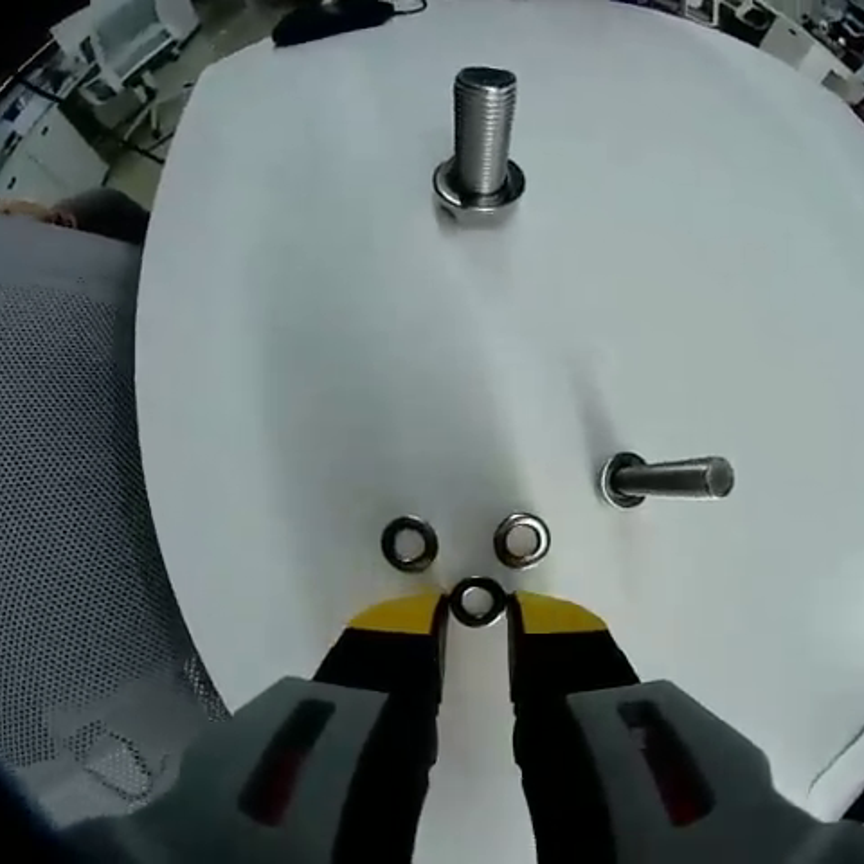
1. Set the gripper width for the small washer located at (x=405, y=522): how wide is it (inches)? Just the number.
0.8
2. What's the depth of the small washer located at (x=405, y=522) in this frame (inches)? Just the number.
4.9
